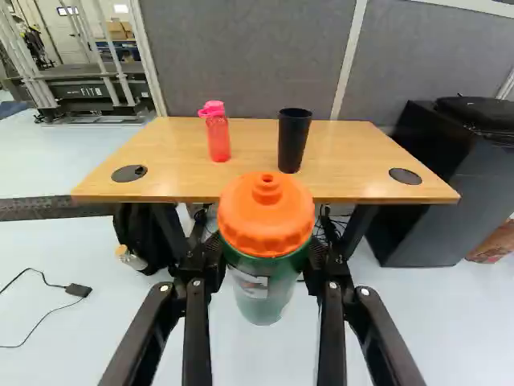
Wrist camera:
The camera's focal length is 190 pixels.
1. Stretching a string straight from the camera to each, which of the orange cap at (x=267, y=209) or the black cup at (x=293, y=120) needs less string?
The orange cap.
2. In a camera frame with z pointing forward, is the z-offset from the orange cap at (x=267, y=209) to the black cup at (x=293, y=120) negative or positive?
Positive.
